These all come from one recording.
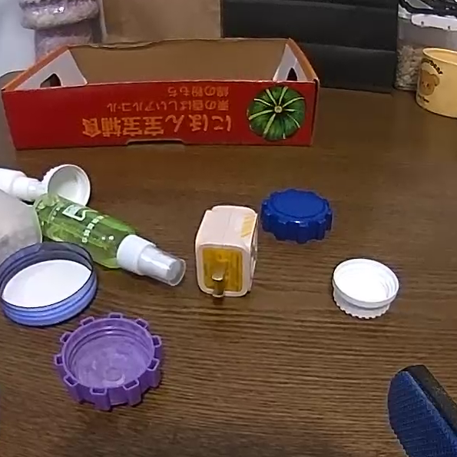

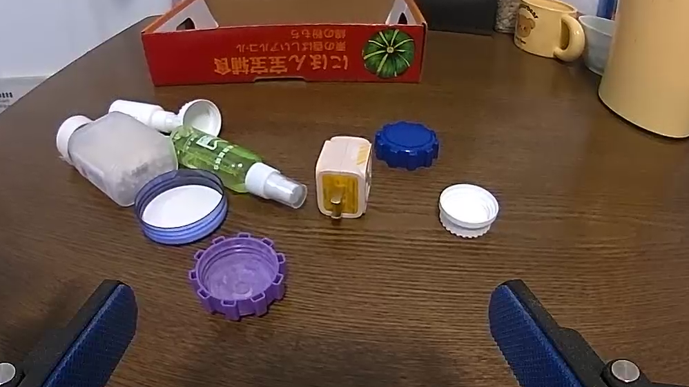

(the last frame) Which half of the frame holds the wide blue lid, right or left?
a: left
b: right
a
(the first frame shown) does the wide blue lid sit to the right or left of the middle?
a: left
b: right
a
